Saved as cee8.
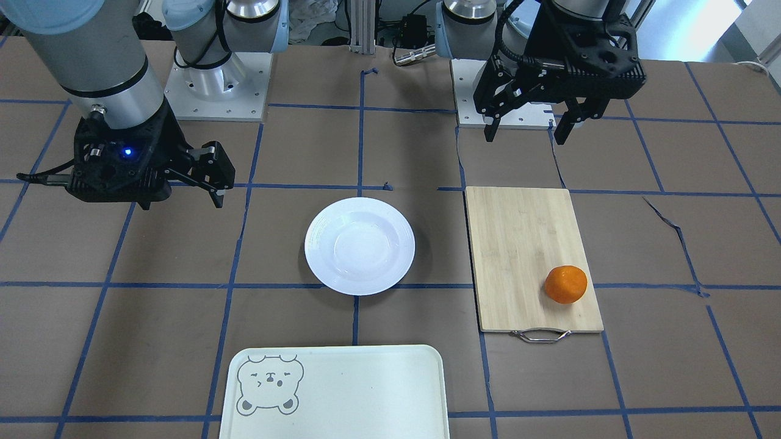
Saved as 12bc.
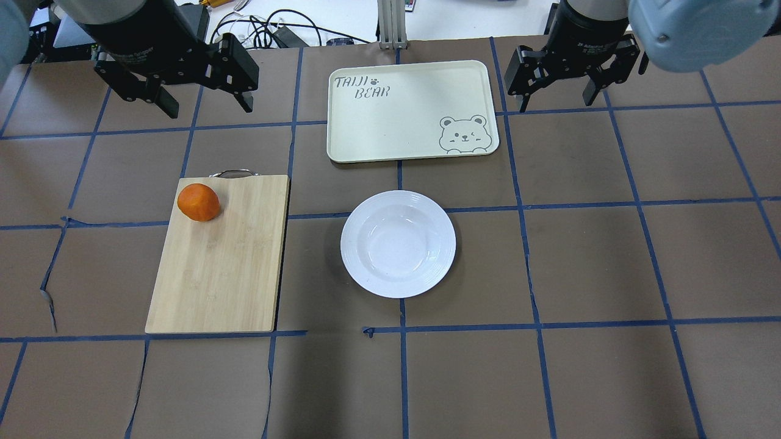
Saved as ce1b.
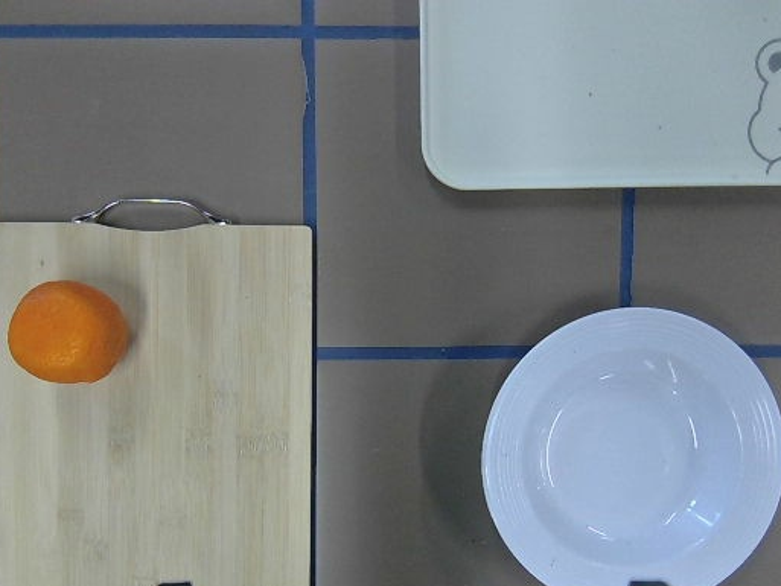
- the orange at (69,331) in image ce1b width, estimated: 0.07 m
